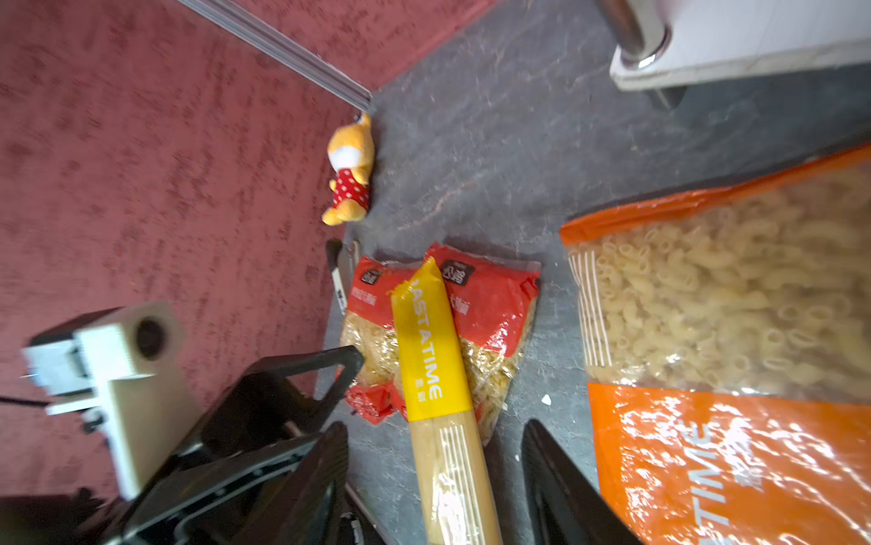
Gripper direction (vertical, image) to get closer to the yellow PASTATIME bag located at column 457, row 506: down.
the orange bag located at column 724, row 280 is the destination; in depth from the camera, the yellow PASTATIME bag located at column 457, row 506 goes closer
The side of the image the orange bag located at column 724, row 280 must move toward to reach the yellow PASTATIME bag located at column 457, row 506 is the left.
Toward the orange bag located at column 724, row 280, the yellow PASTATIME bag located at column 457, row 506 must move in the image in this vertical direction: up.
